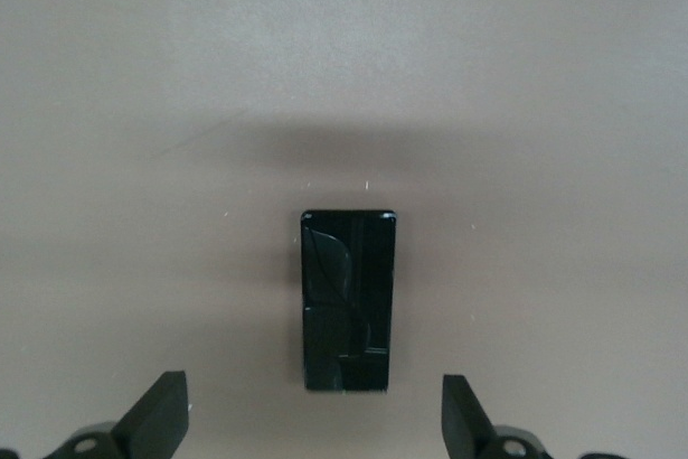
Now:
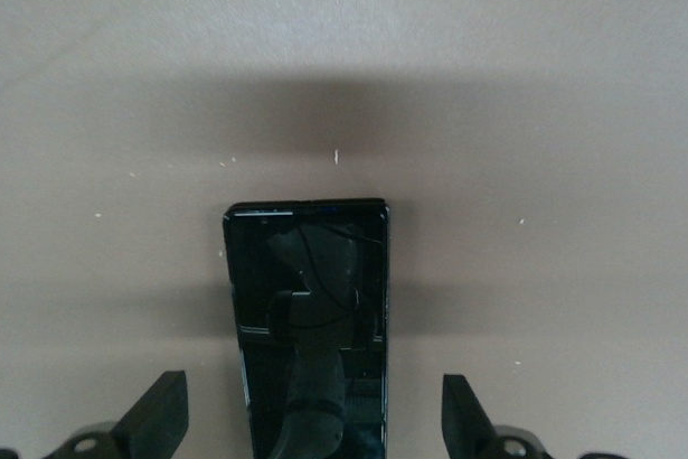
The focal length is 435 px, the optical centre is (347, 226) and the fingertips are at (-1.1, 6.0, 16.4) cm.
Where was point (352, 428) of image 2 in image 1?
[367, 359]
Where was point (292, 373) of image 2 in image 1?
[330, 318]
